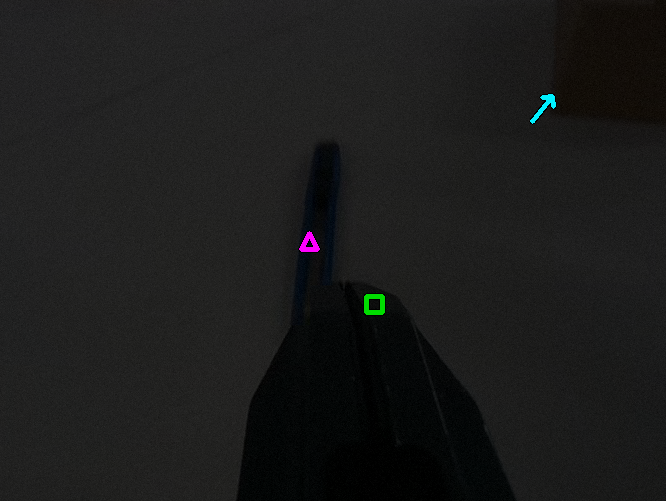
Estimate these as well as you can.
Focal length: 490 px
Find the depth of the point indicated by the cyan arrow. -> roughly 0.287 m
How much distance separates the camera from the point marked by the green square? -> roughly 0.078 m
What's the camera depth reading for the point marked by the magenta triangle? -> roughly 0.216 m
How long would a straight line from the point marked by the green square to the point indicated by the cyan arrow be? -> roughly 0.259 m
